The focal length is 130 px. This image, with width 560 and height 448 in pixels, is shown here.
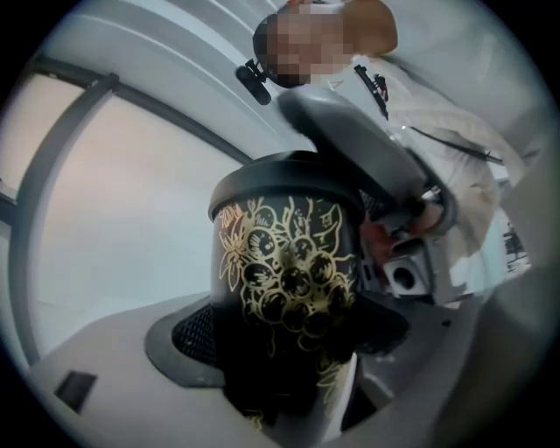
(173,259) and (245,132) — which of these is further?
(245,132)

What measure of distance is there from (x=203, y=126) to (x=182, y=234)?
0.89 metres

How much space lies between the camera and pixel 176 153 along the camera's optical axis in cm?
70.3

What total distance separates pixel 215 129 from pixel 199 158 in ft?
1.10

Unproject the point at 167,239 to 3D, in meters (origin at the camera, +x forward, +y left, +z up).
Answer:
(0.630, 0.665, -0.087)

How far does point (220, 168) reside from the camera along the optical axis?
1.01 m

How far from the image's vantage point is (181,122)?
0.72 meters

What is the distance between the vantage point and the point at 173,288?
1.979 ft

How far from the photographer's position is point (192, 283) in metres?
0.70

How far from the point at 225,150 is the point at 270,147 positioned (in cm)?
44.2

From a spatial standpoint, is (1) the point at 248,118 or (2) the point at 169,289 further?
(1) the point at 248,118

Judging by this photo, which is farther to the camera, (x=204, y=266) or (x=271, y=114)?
(x=271, y=114)

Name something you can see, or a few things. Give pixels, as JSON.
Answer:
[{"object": "black travel cup", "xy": [289, 280]}]

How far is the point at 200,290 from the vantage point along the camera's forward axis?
0.73 metres

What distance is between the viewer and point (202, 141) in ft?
2.88

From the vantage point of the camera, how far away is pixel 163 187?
2.078ft

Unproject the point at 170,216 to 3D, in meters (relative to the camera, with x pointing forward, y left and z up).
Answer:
(0.658, 0.669, 0.047)

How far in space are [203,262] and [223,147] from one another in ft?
3.25
